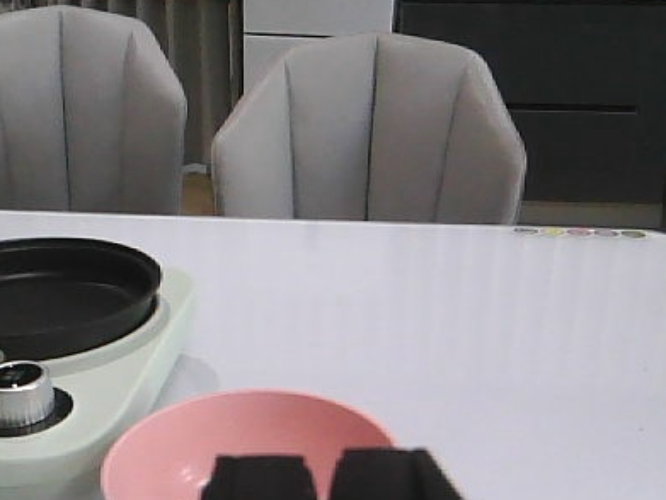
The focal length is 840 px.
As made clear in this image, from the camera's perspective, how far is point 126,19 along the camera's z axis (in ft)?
5.911

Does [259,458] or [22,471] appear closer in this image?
[259,458]

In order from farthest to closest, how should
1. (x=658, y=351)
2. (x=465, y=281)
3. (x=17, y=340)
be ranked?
(x=465, y=281) → (x=658, y=351) → (x=17, y=340)

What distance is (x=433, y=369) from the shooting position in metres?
0.591

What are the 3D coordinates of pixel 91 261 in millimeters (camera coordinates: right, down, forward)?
(-168, 8, 577)

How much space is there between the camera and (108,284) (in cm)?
56.5

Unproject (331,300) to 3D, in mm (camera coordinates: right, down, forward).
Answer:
(-1, 42, 704)

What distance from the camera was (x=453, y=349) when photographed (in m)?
0.623

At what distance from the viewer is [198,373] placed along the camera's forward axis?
0.571 m

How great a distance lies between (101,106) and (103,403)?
1450 mm

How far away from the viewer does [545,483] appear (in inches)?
18.22

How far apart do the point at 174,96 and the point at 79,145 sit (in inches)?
9.96

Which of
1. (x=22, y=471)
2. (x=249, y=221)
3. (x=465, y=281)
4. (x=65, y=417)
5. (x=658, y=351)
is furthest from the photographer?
(x=249, y=221)

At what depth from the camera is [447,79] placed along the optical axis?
1.327m

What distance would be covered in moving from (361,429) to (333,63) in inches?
40.74

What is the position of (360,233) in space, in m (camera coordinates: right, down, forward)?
(0.029, -0.017, 0.885)

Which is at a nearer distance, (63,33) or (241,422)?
(241,422)

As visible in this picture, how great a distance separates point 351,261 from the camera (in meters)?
0.803

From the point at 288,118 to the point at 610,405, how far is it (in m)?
0.895

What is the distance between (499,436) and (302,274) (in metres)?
0.299

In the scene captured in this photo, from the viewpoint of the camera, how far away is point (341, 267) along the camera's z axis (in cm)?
78.1

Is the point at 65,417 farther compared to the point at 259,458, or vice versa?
the point at 65,417

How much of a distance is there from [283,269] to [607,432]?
34.4cm
